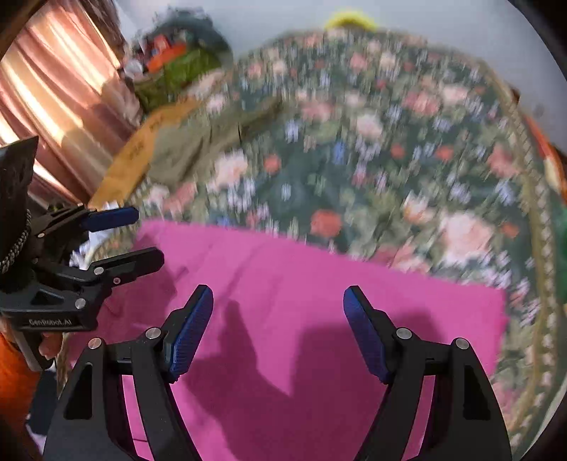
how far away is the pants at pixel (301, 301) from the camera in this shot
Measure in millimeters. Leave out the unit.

137

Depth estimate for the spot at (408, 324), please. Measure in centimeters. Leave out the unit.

10.9

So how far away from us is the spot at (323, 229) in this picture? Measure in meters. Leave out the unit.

0.187

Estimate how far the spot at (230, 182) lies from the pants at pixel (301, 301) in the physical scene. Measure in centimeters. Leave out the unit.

15.2

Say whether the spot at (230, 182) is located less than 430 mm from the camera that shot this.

Yes.

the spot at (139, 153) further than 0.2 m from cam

Yes.

